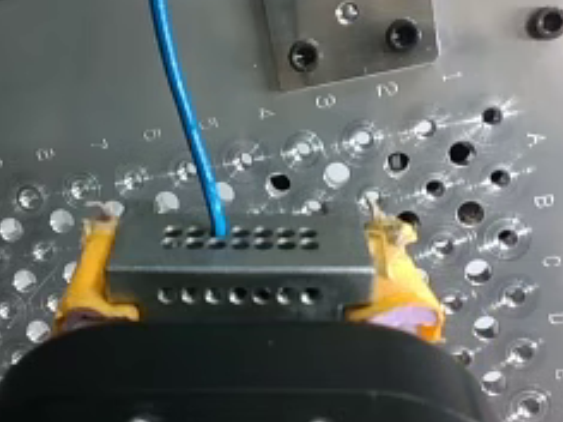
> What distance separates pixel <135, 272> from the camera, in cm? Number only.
11.3
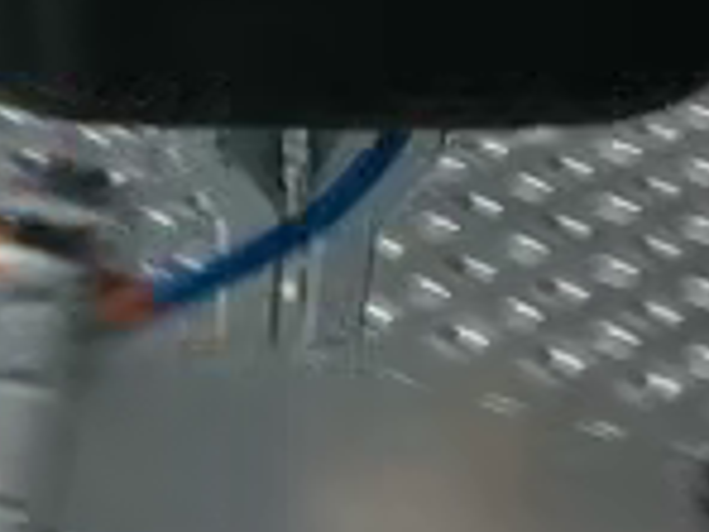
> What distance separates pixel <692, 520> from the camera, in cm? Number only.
28.7
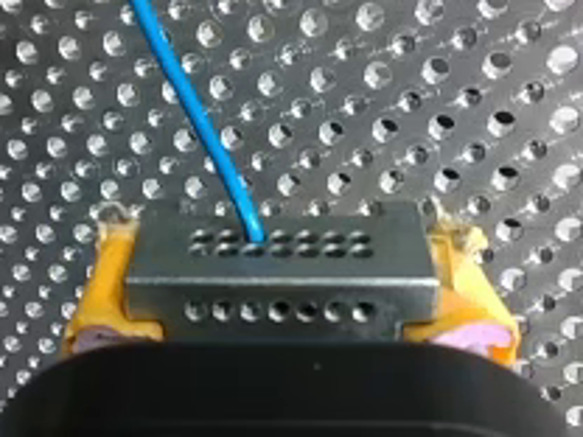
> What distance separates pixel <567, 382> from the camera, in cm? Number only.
32.0
